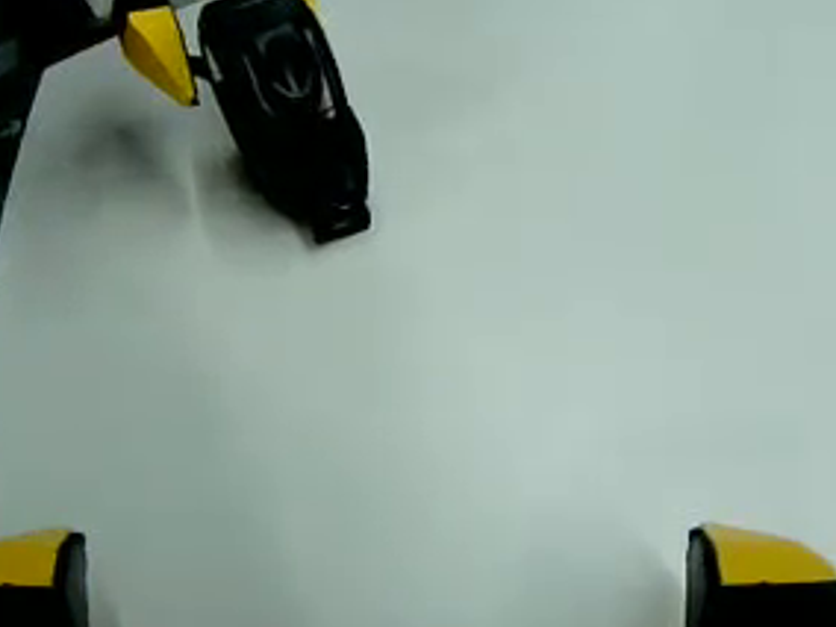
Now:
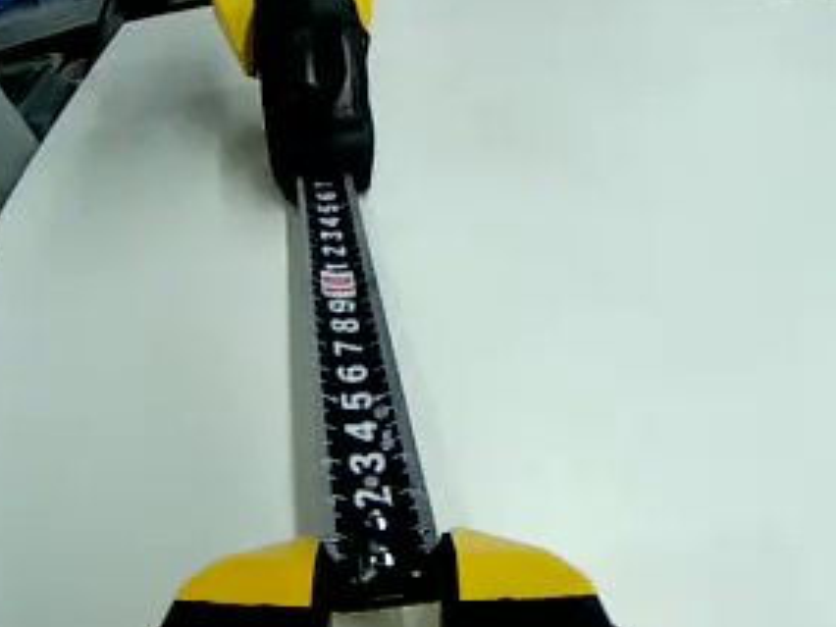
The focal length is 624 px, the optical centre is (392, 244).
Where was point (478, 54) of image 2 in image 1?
[411, 22]
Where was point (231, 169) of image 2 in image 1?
[201, 199]
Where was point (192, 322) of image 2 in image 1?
[217, 373]
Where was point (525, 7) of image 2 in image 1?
out of view
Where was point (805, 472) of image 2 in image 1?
out of view
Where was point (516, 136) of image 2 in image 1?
[477, 101]
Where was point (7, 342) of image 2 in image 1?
[32, 442]
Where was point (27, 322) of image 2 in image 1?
[46, 414]
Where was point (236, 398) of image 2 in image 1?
[289, 442]
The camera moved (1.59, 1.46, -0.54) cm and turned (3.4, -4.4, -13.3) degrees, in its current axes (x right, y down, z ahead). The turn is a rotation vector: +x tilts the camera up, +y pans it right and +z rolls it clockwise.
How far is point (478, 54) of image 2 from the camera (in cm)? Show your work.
Match in image 1: (411, 22)
Lens distortion: too large to triangulate
Depth ~ 40.6 cm
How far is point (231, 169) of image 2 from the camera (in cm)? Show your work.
Match in image 1: (201, 199)
Lens distortion: small
Corrected for the turn = (201, 199) rotated by (-3.4, 4.4, 13.3) degrees = (263, 200)
Parallax in x = 263 - 231 = 32 px
Pixels from centre = 263 - 392 = -129 px
Depth = (focal length * move right - pixels from centre * move ahead) / parallax = (624 * 1.59 - (-129) * (-0.54)) / 32 = (992.16 - 69.66) / 32 = 922.5 / 32 = 28.8 cm
